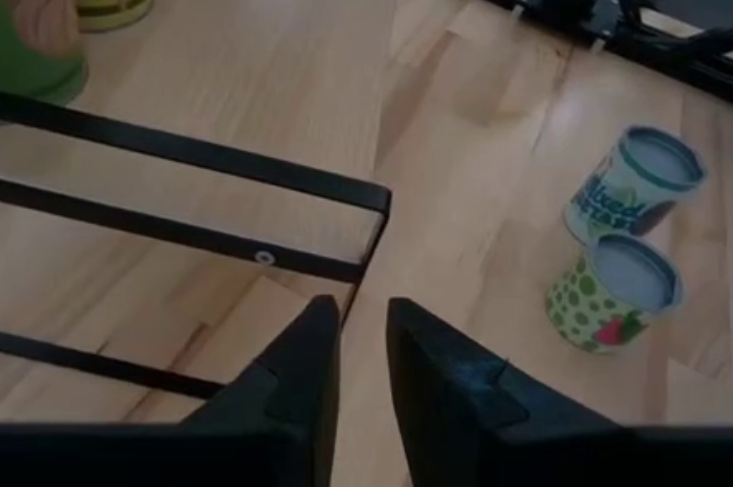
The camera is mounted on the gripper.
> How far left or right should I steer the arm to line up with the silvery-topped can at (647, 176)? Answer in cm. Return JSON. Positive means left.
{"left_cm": -22.1}
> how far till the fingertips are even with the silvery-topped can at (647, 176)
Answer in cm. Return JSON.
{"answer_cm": 27.4}
